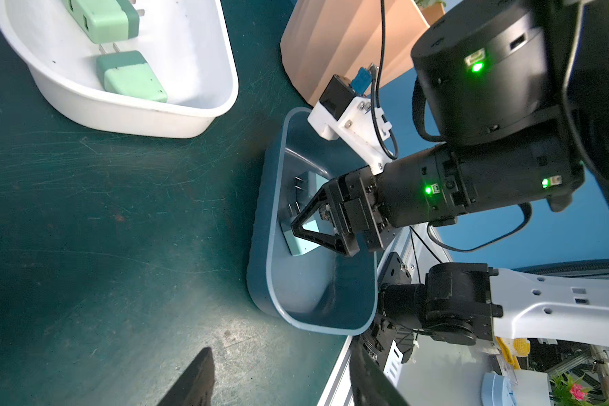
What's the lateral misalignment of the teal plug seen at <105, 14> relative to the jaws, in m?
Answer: left 0.159 m
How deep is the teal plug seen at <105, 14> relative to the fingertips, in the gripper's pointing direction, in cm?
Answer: 20.0 cm
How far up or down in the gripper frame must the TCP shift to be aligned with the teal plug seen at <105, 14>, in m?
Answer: up 0.143 m
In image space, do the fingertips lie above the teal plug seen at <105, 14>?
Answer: no
